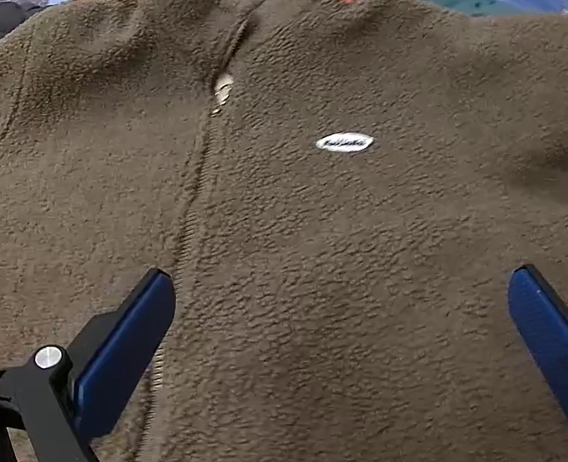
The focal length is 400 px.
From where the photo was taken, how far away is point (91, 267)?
0.808 feet

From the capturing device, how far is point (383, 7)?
0.317 metres

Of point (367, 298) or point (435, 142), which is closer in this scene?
point (367, 298)

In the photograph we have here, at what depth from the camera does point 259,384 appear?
0.192m

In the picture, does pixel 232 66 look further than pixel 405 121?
Yes

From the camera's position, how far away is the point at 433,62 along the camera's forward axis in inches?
12.18

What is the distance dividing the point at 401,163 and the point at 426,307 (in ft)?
0.403

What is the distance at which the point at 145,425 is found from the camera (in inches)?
7.18

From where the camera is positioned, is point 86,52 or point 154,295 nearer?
point 154,295

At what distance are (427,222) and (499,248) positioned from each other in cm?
5.0

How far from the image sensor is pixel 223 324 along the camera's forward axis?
217 millimetres

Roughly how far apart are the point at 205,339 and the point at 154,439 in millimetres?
64

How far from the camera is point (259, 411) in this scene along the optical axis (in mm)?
184

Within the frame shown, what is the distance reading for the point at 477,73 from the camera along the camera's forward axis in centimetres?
28.2

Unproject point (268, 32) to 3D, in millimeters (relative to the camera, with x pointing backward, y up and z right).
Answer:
(-344, 183, -18)

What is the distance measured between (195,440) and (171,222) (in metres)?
0.148

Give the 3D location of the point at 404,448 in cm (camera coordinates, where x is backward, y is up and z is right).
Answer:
(-16.2, -10.4, 5.1)
